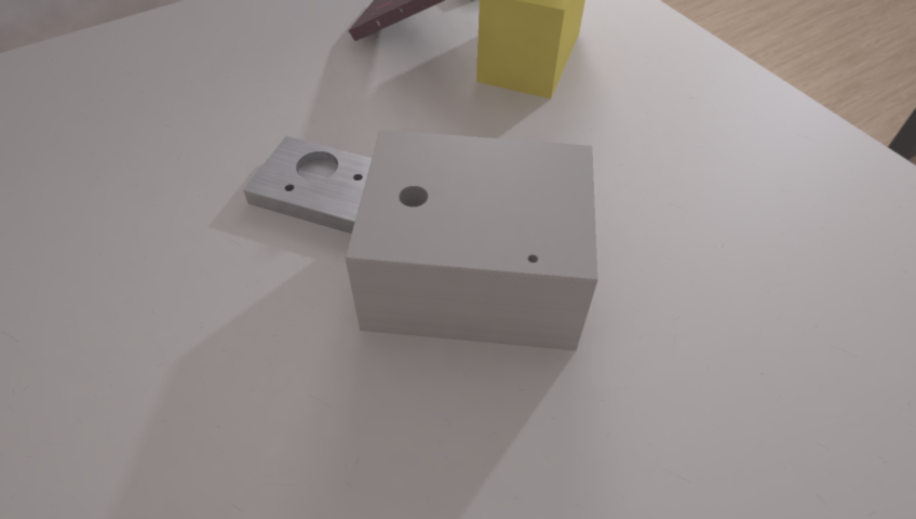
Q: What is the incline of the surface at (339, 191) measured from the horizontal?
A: 0°
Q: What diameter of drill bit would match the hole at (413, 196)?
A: 2cm
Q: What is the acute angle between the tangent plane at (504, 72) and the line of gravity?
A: 0°
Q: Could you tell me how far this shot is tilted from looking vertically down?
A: 38°
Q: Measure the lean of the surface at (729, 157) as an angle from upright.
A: 90°
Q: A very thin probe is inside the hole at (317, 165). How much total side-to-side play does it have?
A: 3cm
